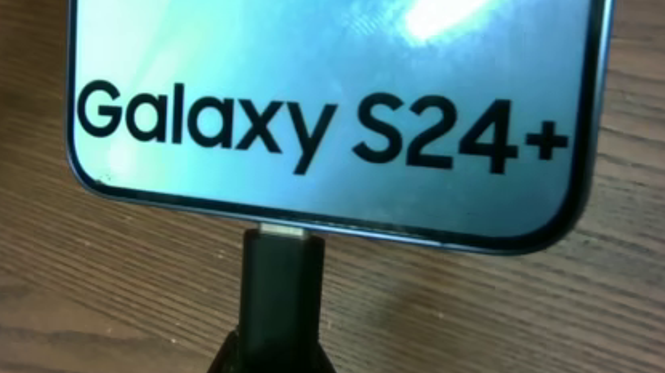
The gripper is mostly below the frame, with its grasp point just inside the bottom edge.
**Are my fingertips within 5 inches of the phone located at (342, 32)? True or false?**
True

